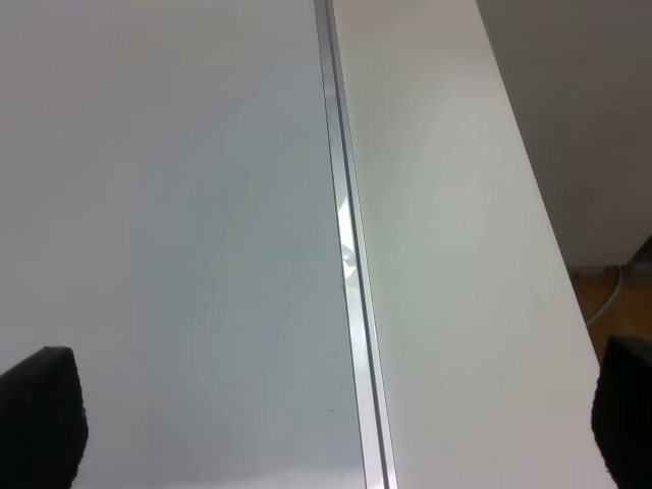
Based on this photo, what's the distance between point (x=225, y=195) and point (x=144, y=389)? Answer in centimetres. 15.8 centimetres.
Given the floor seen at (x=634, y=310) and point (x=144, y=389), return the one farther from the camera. The floor seen at (x=634, y=310).
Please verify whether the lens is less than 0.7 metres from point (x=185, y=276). Yes.
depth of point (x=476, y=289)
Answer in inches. 16.8 inches.
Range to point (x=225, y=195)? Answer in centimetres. 45.6 centimetres.
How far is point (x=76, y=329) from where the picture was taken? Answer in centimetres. 37.6 centimetres.
